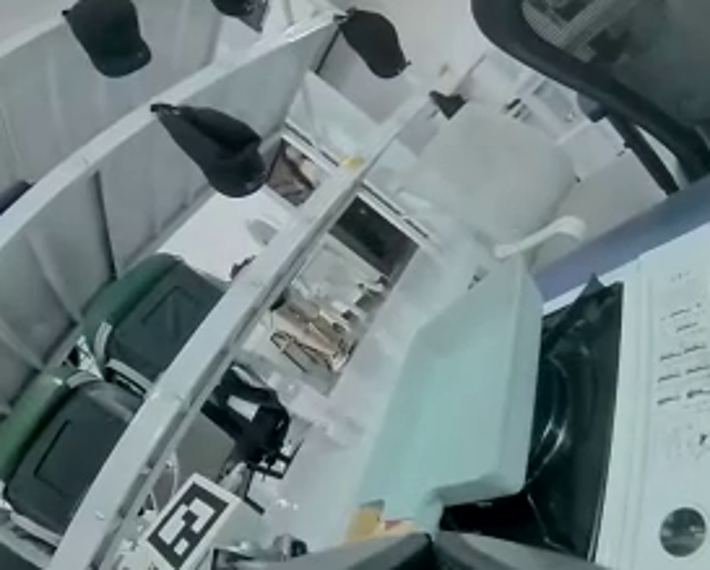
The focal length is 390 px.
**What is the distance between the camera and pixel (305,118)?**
1669 mm

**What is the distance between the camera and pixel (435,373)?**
376 mm

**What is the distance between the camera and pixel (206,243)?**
4045 mm

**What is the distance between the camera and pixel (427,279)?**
1247 mm

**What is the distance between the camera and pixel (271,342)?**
4087 mm

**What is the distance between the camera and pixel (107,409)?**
675 mm

